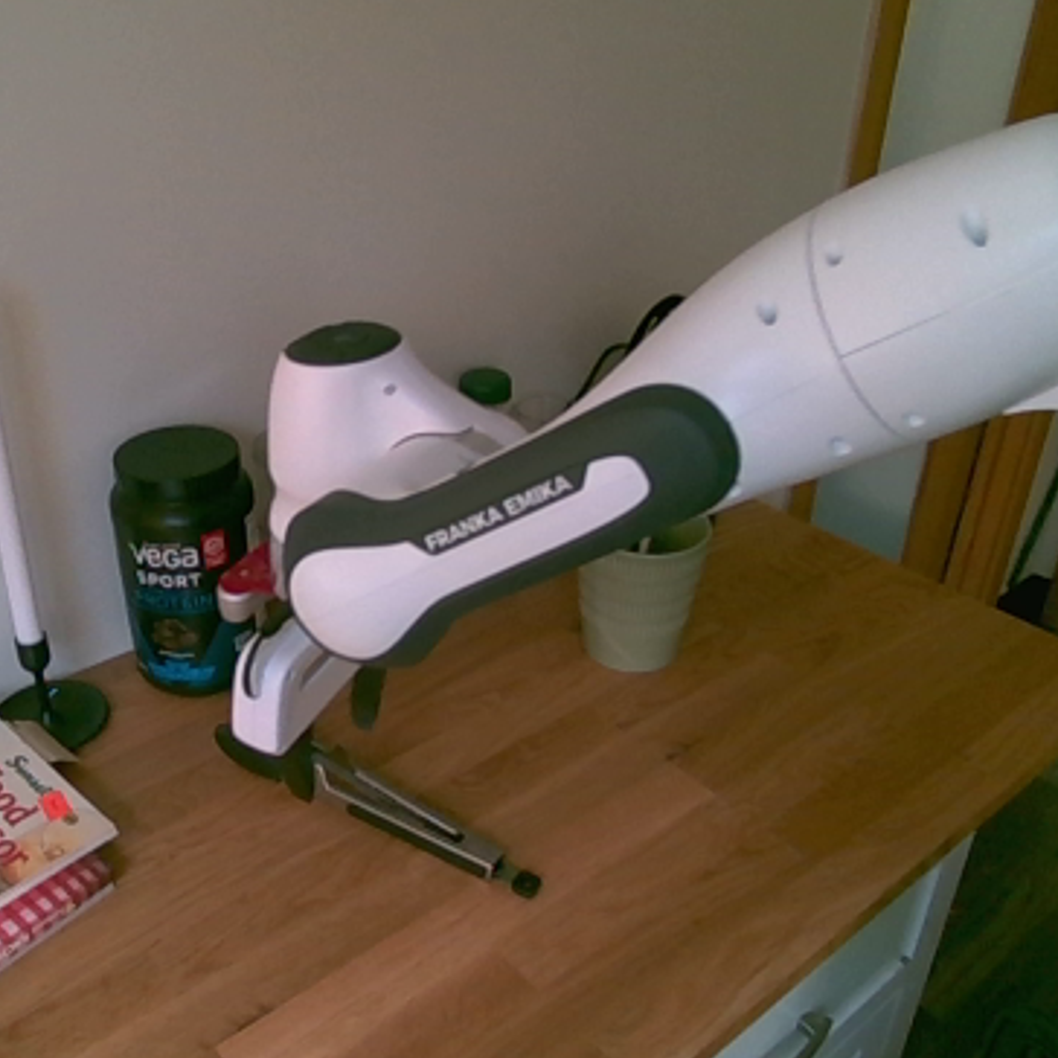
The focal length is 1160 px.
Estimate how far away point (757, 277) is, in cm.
48.1
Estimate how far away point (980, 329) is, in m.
0.42
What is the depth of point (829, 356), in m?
0.46
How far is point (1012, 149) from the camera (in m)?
0.42
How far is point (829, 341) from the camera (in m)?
0.46
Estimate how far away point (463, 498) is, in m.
0.54
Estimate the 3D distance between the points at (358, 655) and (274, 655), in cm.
12.6
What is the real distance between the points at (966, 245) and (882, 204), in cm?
4.2
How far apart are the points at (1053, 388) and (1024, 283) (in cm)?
5.5
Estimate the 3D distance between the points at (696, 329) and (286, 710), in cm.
36.5
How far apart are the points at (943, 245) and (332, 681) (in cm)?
47.3
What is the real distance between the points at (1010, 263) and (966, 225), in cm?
2.1
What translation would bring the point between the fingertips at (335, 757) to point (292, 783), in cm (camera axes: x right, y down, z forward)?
-3.0, 1.1, -4.0
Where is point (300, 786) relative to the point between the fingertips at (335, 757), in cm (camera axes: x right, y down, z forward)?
-2.3, 1.2, -4.5
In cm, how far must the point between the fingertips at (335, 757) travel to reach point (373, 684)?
6.2
